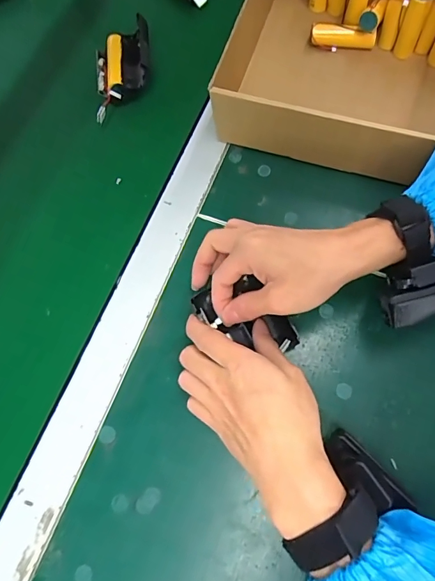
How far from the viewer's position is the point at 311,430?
275mm

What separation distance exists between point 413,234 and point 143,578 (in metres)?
0.320

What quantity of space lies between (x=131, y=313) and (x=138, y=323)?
0.011 m

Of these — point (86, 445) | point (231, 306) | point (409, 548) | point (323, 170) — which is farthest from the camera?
point (323, 170)

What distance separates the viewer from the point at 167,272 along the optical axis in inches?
15.50

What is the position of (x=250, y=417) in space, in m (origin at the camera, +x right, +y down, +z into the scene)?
(0.024, 0.086, 0.286)

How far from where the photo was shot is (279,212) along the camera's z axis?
0.397m

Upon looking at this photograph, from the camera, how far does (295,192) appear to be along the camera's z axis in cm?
40.0

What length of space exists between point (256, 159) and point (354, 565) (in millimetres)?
345

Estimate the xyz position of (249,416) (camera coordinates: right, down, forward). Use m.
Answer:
(0.023, 0.085, 0.287)

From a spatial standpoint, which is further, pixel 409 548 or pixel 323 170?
pixel 323 170

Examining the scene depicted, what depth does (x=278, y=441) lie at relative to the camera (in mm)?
273

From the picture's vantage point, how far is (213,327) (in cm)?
33.4

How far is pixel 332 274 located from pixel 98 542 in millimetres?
269

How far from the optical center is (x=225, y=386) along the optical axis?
12.01 inches

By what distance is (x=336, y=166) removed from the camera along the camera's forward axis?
0.392 metres

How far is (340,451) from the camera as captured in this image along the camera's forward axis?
0.978ft

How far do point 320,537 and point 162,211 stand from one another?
0.299 m

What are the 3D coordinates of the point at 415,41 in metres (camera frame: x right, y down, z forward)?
(0.217, -0.273, 0.409)

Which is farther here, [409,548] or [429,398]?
[429,398]

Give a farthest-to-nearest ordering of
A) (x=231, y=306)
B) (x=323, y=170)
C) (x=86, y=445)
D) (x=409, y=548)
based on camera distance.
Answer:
(x=323, y=170), (x=86, y=445), (x=231, y=306), (x=409, y=548)

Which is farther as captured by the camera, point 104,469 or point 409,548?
point 104,469

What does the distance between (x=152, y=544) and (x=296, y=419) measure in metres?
0.155
